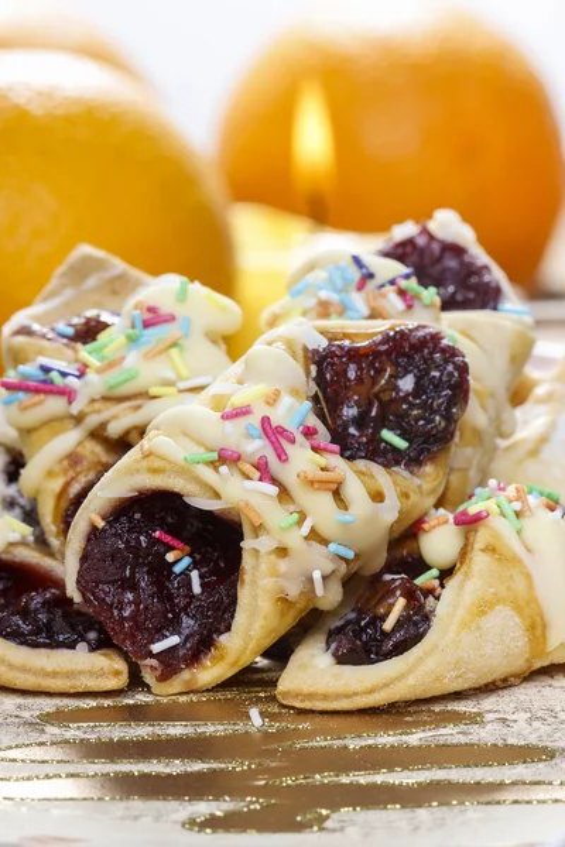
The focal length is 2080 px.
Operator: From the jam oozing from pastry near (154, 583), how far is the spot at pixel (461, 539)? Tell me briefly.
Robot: Estimated: 0.046 m.
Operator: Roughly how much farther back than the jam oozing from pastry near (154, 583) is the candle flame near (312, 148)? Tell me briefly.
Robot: 0.173 m.
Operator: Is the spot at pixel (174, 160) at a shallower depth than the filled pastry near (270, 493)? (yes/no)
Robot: no
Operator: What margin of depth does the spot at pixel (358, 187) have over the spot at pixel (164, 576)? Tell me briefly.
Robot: By about 0.260 m.
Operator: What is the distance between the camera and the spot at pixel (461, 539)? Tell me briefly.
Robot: About 0.311 m from the camera.
